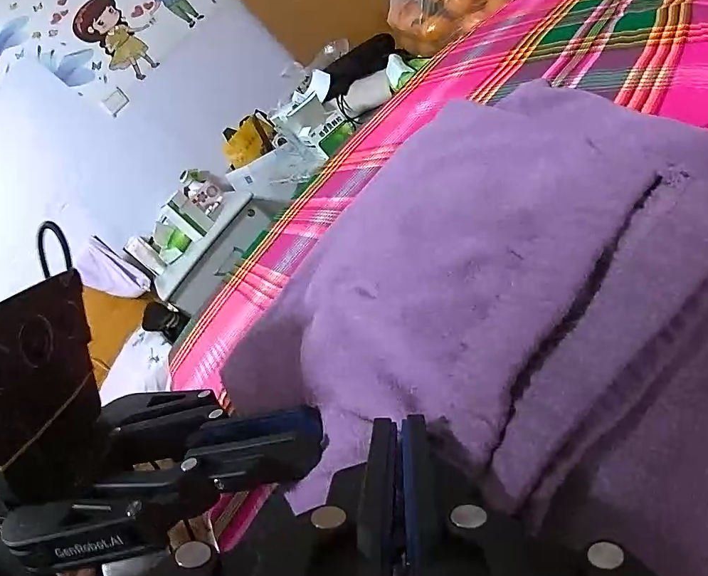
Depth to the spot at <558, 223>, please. 13 cm.
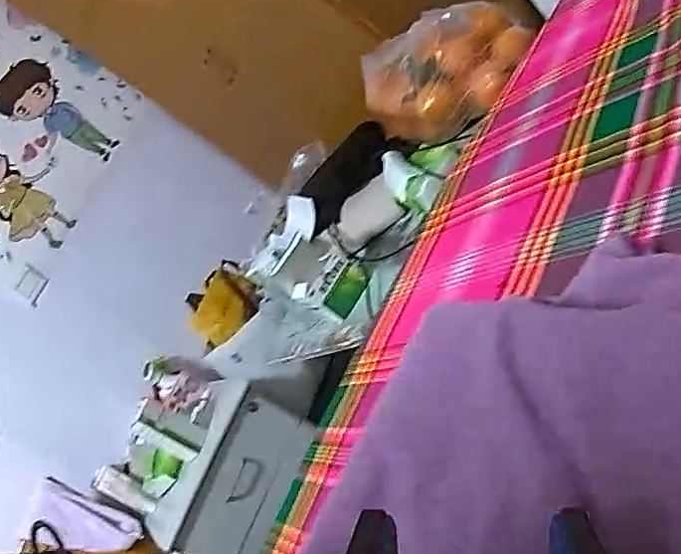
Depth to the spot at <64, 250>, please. 163 cm.
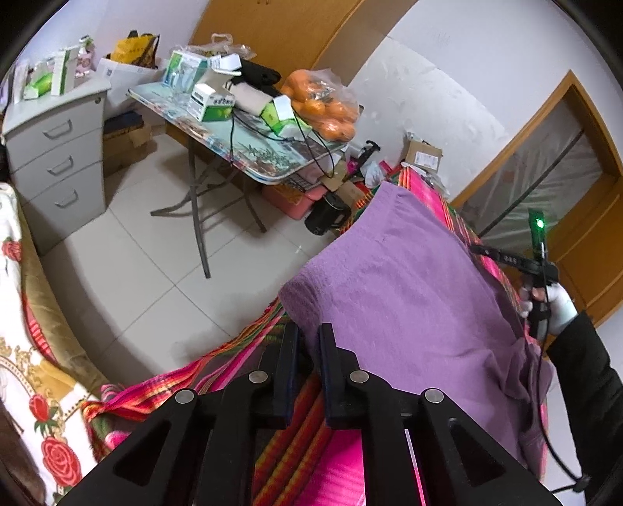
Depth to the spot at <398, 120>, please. 116 cm.
